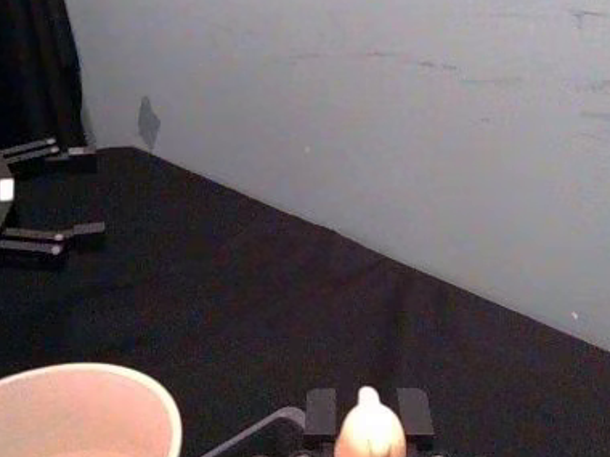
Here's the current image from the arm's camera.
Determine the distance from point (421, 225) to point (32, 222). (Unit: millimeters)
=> Somewhere around 434 mm.
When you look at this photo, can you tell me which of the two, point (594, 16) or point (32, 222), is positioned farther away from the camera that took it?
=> I think point (32, 222).
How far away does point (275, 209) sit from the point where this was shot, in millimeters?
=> That's 677 mm.
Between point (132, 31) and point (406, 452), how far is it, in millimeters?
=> About 776 mm.
